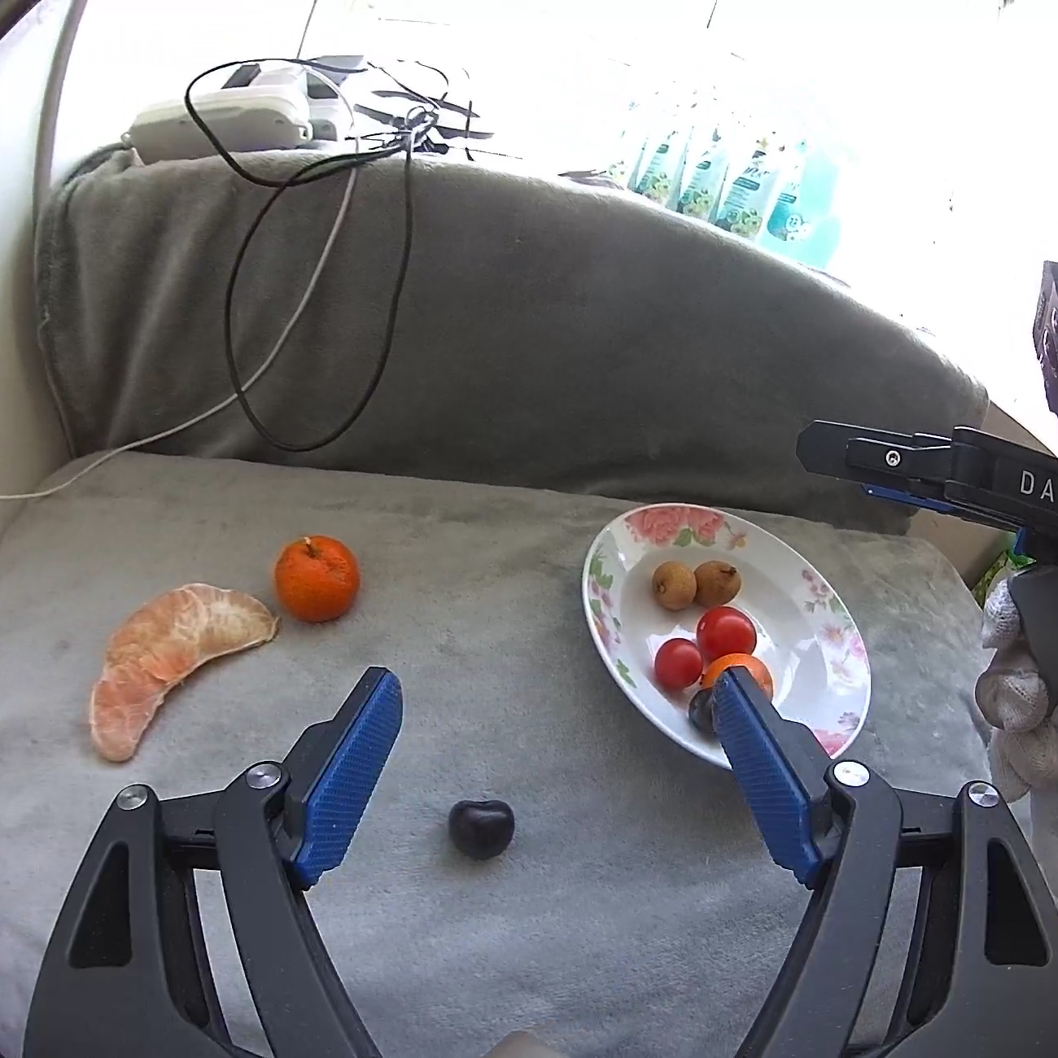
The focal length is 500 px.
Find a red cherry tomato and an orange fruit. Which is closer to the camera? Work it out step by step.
Red cherry tomato: at (678, 662), depth ≈ 22.9 cm
Orange fruit: at (316, 574), depth ≈ 20.5 cm
Compare the depths: 20.5 < 22.9
Closer: orange fruit
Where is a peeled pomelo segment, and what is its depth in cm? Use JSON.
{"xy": [190, 626], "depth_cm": 17.3}
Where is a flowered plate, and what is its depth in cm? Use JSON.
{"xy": [809, 640], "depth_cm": 27.5}
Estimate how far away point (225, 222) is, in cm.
18.5
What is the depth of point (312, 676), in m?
0.20
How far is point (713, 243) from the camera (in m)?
0.26
